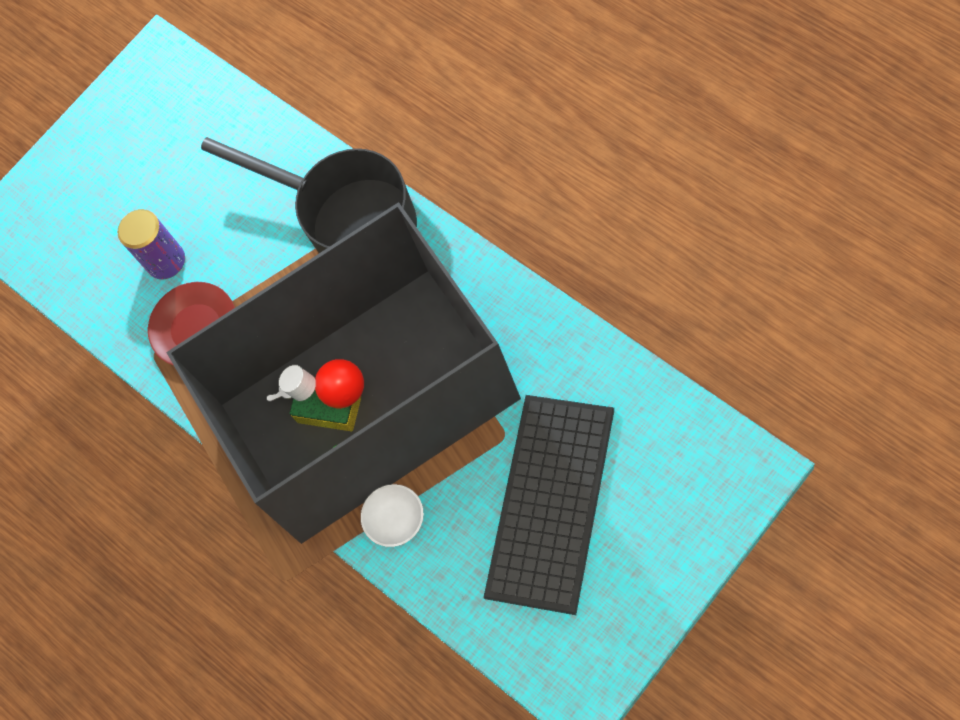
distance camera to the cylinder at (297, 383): 207 centimetres.
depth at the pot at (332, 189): 230 centimetres.
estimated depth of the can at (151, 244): 220 centimetres.
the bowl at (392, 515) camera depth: 210 centimetres.
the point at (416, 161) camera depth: 313 centimetres.
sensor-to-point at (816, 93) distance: 303 centimetres.
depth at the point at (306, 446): 216 centimetres.
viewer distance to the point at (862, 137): 298 centimetres.
